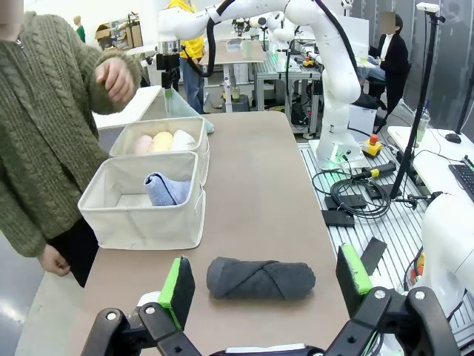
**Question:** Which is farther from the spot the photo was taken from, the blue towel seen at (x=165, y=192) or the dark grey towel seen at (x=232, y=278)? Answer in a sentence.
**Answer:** Out of the blue towel seen at (x=165, y=192) and the dark grey towel seen at (x=232, y=278), the one further from the camera is the blue towel.

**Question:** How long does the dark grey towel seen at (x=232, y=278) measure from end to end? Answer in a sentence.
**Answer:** From one end to the other, the dark grey towel seen at (x=232, y=278) is roughly 0.210 m.

